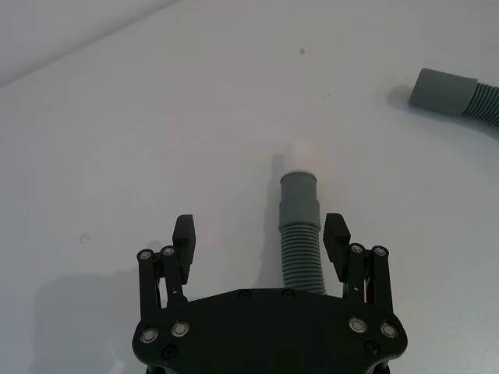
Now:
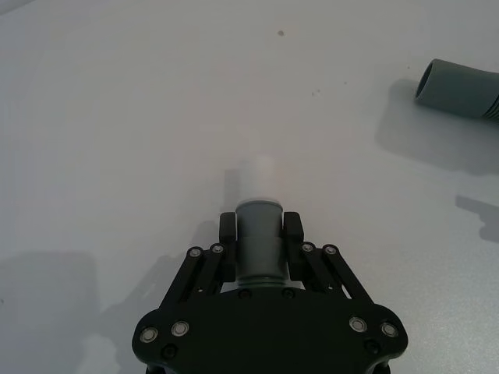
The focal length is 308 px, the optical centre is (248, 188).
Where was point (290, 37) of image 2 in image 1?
[308, 54]
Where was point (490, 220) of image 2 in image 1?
[465, 196]
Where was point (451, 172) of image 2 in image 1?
[434, 159]
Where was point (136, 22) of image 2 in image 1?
[190, 46]
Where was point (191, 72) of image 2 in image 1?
[229, 81]
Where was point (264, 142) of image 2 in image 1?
[282, 133]
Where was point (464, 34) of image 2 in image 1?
[461, 49]
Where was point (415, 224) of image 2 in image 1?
[400, 196]
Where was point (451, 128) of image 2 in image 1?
[439, 124]
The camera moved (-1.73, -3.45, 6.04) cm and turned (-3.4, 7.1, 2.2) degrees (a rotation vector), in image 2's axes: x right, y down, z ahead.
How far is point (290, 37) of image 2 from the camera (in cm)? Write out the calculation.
In image 1: (308, 54)
Lens distortion: small
Without the rotation = (308, 54) rotated by (3.4, -7.1, -2.2) degrees = (265, 32)
Disparity in x = 265 - 290 = -25 px
Pixels from centre = 265 - 248 = 17 px
Depth = (focal length * move right - pixels from centre * move ahead) / disparity = (308 * (-1.73) - 17 * 6.04) / (-25) = (-532.84 - 102.68) / (-25) = -635.52 / (-25) = 25.4 cm
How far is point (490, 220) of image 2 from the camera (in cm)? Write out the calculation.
In image 1: (465, 196)
Lens distortion: small
Without the rotation = (465, 196) rotated by (3.4, -7.1, -2.2) degrees = (412, 171)
Disparity in x = 412 - 490 = -78 px
Pixels from centre = 412 - 248 = 164 px
Depth = (focal length * move right - pixels from centre * move ahead) / disparity = (308 * (-1.73) - 164 * 6.04) / (-78) = (-532.84 - 990.56) / (-78) = -1523.4 / (-78) = 19.5 cm
